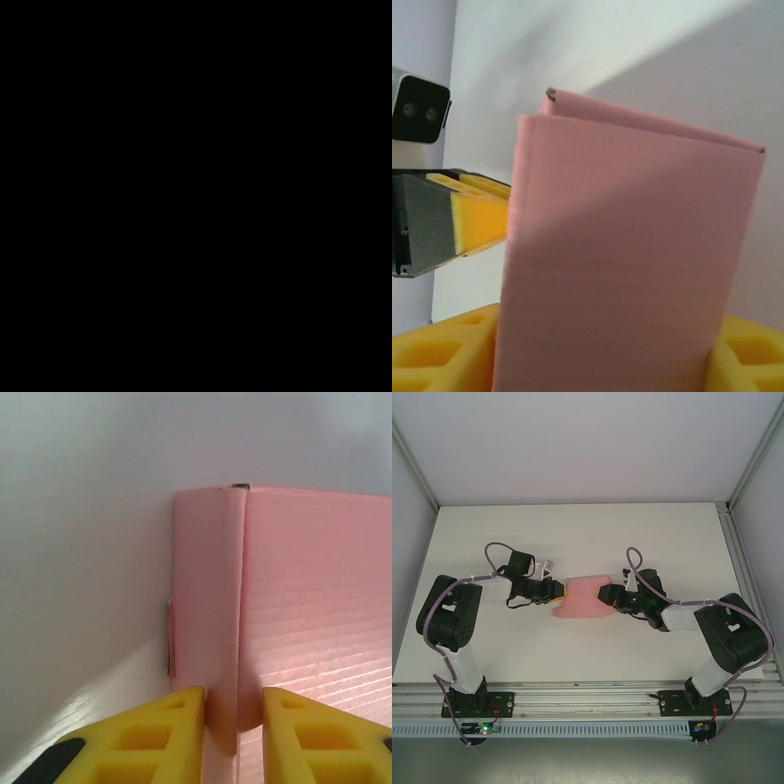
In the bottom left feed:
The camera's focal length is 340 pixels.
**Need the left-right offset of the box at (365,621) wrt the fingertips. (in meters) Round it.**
0.04 to the right

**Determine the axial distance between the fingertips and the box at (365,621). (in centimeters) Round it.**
3

